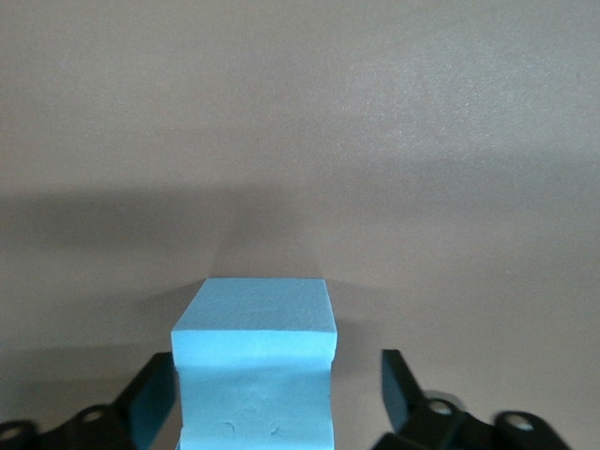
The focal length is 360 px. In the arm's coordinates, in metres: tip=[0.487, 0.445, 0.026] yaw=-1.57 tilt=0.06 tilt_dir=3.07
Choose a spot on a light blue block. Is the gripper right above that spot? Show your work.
Light blue block: at (255, 339)
Spot straight below the gripper: (278, 358)
Gap right in the picture ≈ -0.006 m
Gap up in the picture ≈ 0.025 m
Picture right, in the arm's axes = (cos(yaw), sin(yaw)) = (cos(-1.57), sin(-1.57)) = (0.001, -1.000)
Picture up, in the arm's axes = (-sin(yaw), cos(yaw)) = (1.000, 0.001)
Move = gap right × picture right + gap up × picture up = -0.006 × (0.001, -1.000) + 0.025 × (1.000, 0.001) = (0.025, 0.006) m
New position = tip + move = (0.487, 0.445) + (0.025, 0.006) = (0.512, 0.451) m
Distance to move = √(0.025² + 0.006²) = 0.026 m
Lined up (within 0.02 m)? 0.026 ≥ 0.02, so no
